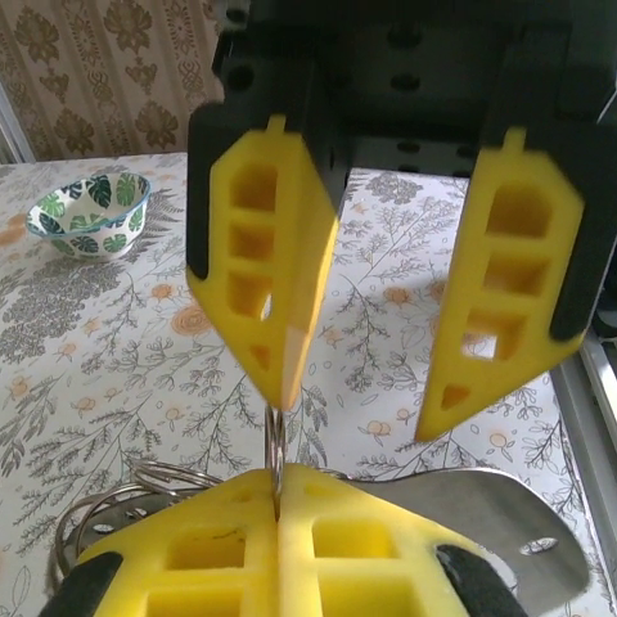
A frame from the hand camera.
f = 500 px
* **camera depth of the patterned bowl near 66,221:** 52.0cm.
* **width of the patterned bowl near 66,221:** 11.7cm.
